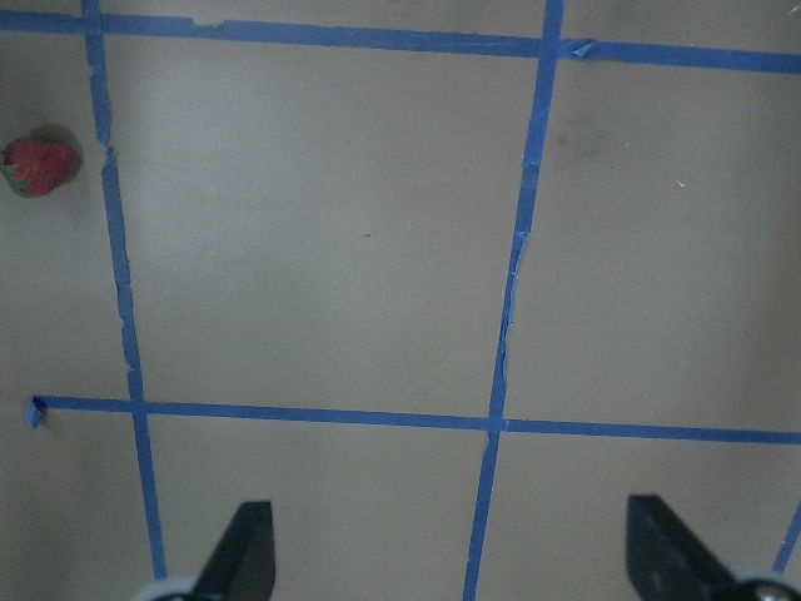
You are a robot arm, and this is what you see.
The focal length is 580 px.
Find: distance between gripper tips and the strawberry @ (38, 165).
Options: 20.7 cm | 29.3 cm | 14.7 cm
-> 29.3 cm
